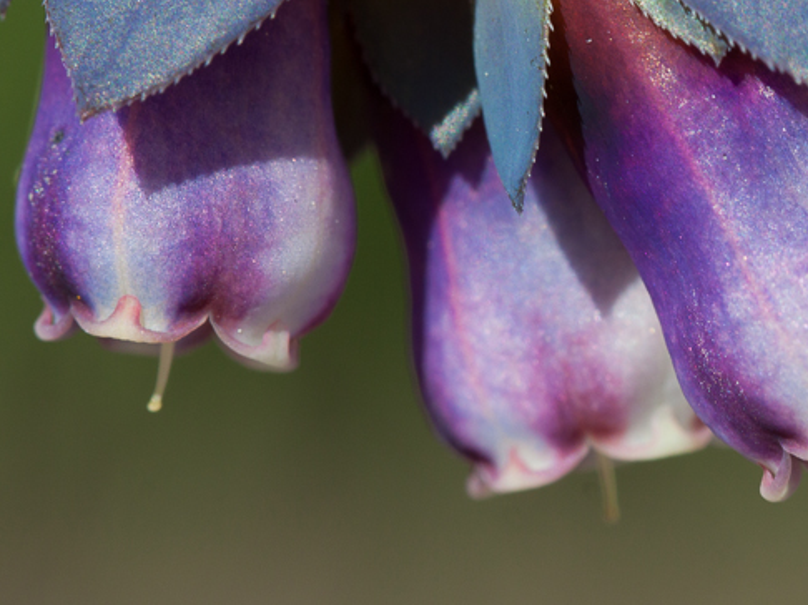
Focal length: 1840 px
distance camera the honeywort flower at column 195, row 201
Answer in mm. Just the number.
69
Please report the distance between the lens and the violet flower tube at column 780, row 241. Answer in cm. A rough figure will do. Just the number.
7
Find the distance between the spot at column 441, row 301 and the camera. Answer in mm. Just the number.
80
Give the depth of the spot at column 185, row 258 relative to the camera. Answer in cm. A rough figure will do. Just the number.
7
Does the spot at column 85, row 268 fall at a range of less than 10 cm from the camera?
yes
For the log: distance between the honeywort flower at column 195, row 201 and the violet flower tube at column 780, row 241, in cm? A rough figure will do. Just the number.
2
